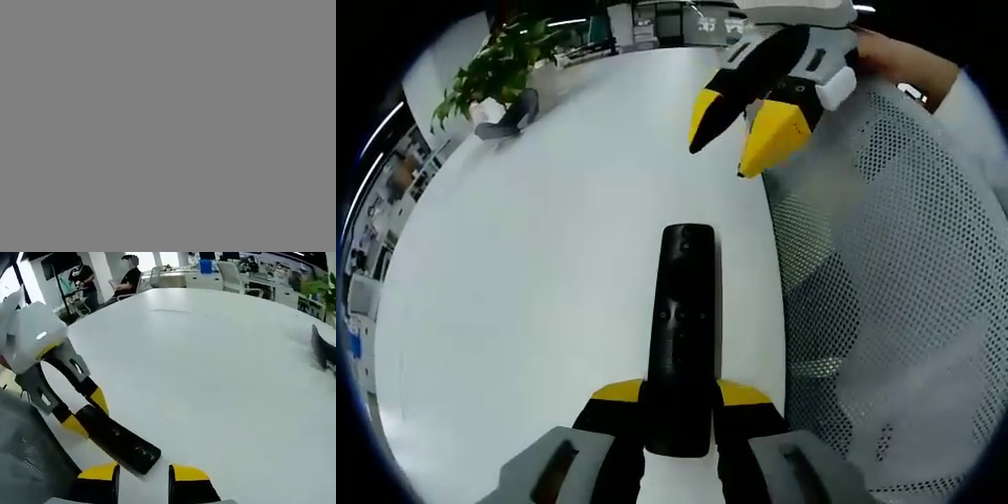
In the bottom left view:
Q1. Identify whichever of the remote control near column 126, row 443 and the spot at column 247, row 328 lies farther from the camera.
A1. spot at column 247, row 328

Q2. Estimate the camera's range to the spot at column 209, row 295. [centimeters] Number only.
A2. 78.4

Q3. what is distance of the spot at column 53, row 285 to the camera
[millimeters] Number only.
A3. 2706

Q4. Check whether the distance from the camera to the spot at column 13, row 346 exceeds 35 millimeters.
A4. yes

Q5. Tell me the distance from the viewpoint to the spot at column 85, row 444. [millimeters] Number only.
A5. 187

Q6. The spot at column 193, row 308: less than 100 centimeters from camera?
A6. yes

